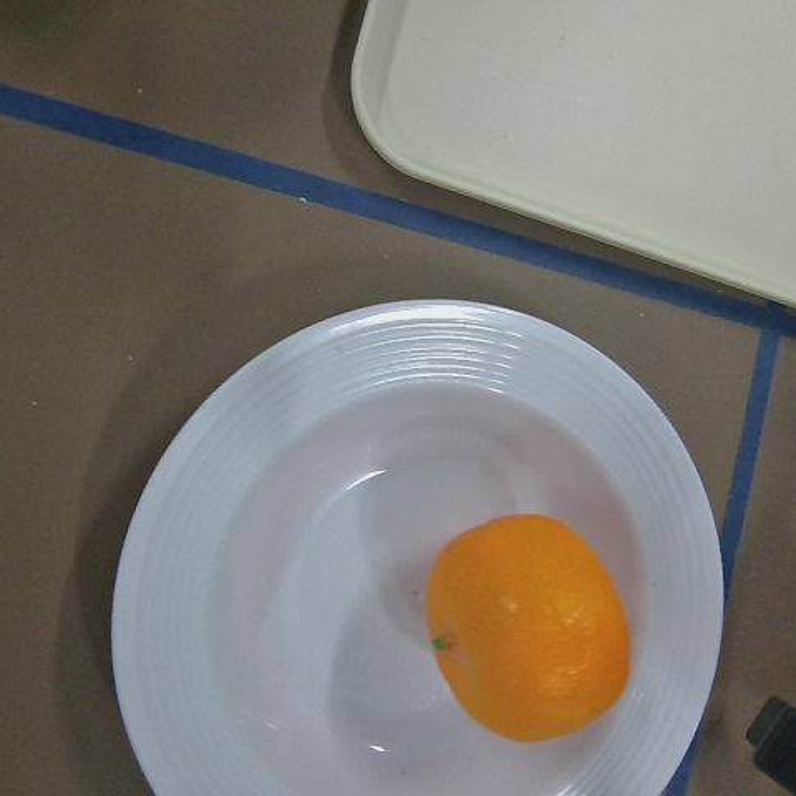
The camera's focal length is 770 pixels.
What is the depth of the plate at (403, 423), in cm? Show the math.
Real size: about 22.2 cm
Opposite edges: (125, 548), (717, 548)
Size in the image = 717 - 125 = 592 px
Distance = focal length * real size / size in the image = 770 * 22.2 / 592 = 28.9 cm
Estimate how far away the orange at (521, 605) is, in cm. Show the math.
Real size: about 7.3 cm
Opposite edges: (495, 519), (560, 733)
Size in the image = sqrt((560 - 495)^2 + (733 - 519)^2) = 224 px
Distance = focal length * real size / size in the image = 770 * 7.3 / 224 = 25.1 cm
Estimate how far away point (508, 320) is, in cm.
27.2
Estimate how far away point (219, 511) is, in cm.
26.5
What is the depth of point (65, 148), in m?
0.27
